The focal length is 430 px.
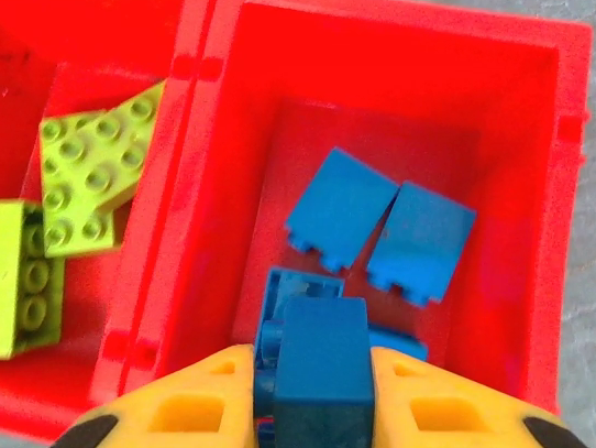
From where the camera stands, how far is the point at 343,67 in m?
0.168

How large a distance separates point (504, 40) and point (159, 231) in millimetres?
121

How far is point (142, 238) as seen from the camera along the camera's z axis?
132mm

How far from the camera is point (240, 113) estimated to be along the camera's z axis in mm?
156

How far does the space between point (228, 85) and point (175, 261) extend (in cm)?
5.9

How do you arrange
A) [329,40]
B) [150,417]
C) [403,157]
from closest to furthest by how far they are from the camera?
[150,417]
[329,40]
[403,157]

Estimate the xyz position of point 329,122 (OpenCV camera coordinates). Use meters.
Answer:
(0.015, -0.049, 0.208)

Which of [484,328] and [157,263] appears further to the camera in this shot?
[484,328]

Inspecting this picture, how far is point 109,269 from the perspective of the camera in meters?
0.210

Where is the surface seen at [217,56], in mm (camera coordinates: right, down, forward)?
(-26, -53, 136)

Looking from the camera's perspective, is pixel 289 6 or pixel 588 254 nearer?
pixel 289 6

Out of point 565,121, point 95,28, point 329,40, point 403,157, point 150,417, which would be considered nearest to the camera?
point 150,417

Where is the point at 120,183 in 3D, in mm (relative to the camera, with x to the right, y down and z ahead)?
(-72, -17, 178)

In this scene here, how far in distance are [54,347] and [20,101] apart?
4.64 inches

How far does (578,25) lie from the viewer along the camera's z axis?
4.92 inches

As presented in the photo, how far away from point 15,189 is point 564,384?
27.2cm

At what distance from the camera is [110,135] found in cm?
17.7

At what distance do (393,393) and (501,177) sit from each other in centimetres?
11.4

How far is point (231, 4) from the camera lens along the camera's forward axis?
0.447 feet

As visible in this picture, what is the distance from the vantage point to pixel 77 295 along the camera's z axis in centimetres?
21.2

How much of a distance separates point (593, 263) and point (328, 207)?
0.128 m

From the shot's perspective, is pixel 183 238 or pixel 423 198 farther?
pixel 423 198

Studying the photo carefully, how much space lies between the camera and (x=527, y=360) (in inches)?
4.66
